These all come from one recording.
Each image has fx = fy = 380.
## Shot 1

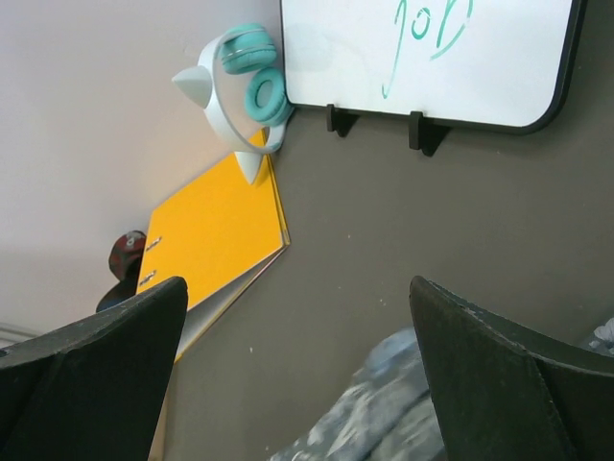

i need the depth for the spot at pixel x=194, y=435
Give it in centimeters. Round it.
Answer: 43 cm
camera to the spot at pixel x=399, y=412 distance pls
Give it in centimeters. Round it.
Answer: 25 cm
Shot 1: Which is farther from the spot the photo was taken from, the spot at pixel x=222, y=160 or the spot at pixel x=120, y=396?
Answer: the spot at pixel x=222, y=160
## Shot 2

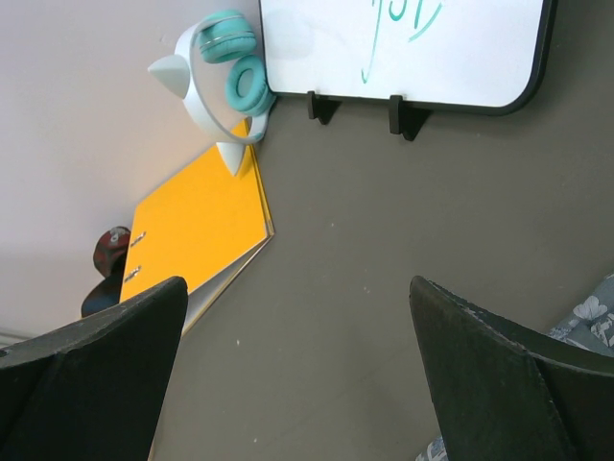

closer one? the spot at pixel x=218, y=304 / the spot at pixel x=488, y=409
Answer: the spot at pixel x=488, y=409
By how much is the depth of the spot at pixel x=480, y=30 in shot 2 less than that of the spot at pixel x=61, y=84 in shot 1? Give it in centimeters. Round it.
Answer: 34 cm
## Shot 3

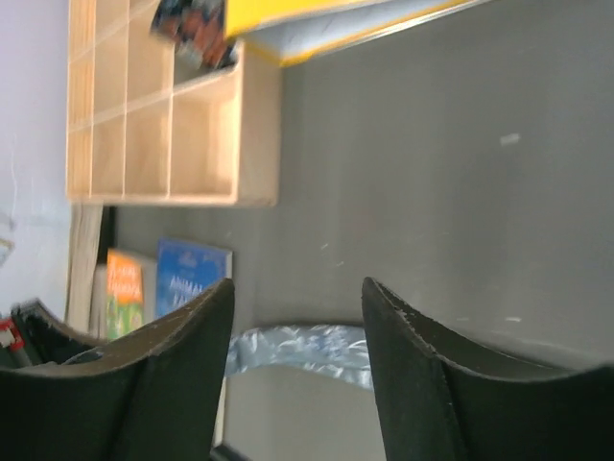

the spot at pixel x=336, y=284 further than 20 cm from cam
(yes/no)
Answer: yes
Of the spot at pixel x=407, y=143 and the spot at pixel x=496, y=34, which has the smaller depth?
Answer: the spot at pixel x=496, y=34
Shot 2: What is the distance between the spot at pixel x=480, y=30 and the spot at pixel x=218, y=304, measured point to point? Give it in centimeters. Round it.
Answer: 40 cm
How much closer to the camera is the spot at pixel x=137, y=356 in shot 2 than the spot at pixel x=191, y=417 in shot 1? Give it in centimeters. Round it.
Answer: 35 cm
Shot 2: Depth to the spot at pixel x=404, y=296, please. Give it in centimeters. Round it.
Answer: 27 cm
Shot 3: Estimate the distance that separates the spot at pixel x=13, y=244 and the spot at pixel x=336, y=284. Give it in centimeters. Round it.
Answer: 57 cm
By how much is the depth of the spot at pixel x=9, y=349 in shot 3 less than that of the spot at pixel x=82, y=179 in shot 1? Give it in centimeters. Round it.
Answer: 44 cm
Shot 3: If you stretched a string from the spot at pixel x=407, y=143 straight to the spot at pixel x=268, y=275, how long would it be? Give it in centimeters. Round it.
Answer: 18 cm
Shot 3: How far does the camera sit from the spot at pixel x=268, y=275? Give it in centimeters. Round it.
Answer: 36 cm
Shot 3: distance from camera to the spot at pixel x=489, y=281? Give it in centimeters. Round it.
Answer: 23 cm
